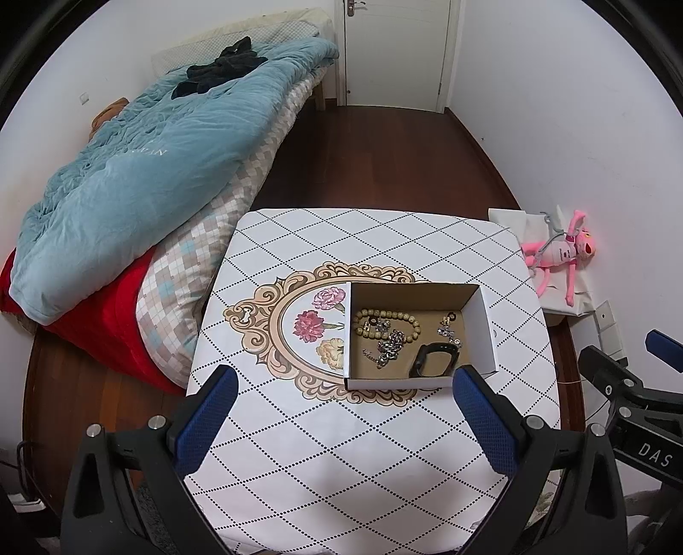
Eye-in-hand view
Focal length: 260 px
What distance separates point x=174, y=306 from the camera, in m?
Somewhere near 0.366 meters.

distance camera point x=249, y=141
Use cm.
It's 50.5 centimeters away.

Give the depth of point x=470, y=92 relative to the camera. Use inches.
50.0 inches, roughly.

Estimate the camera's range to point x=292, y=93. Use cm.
It's roughly 87.5 centimeters from the lens.

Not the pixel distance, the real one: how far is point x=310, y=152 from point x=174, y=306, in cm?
131.3 centimeters or so.

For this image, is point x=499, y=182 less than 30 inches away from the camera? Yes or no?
no

